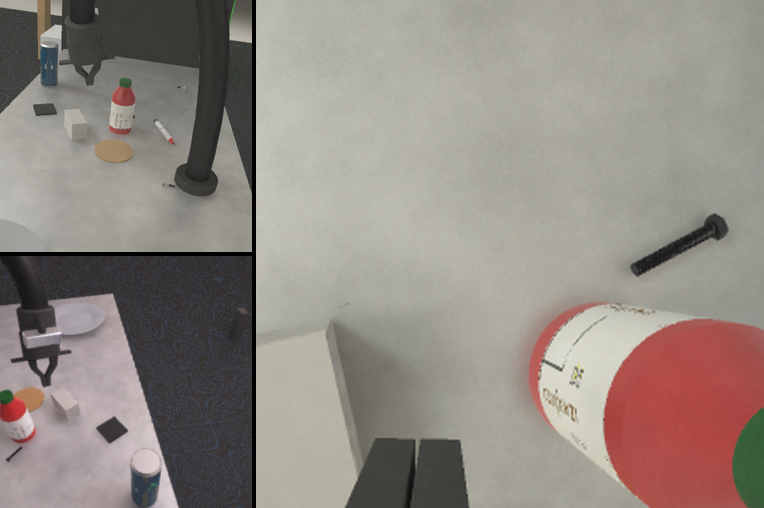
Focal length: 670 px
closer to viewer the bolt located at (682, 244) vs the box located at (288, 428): the box
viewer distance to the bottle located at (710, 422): 16.0cm
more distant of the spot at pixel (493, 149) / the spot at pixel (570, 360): the spot at pixel (493, 149)
